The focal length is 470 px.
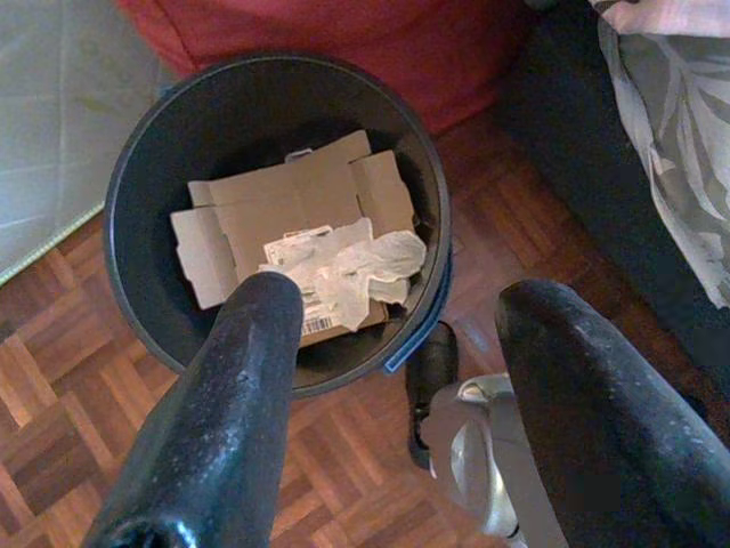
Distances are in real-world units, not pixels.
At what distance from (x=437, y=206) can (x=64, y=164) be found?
0.473 m

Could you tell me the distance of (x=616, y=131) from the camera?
432mm

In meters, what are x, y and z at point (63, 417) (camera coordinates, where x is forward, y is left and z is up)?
(0.690, 0.458, -0.217)

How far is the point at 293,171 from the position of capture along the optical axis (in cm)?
52.8

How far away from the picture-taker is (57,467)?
26.89 inches

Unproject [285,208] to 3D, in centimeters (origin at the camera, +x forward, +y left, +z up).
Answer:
(52.5, 9.2, 7.4)

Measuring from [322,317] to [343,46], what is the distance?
10.44 inches

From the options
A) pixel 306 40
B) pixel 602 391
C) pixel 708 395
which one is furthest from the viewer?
pixel 708 395

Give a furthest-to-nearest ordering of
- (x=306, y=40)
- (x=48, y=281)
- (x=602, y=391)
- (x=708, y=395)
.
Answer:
(x=48, y=281)
(x=708, y=395)
(x=306, y=40)
(x=602, y=391)

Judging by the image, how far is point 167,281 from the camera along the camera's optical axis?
0.442 m

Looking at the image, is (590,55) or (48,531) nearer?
(590,55)

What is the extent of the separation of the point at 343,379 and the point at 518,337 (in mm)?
274

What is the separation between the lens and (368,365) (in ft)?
1.147

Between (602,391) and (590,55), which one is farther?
(590,55)

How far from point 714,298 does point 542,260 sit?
0.224 m

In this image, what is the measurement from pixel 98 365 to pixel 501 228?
2.075 ft

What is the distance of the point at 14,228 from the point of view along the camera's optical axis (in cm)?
61.1

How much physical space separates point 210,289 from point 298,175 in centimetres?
16.3

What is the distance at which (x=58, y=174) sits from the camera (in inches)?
22.58

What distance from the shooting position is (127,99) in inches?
21.34

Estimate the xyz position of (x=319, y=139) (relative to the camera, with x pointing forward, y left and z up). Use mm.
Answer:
(514, 52, 149)

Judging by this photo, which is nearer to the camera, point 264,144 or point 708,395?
point 264,144

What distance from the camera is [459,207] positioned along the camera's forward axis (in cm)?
67.1
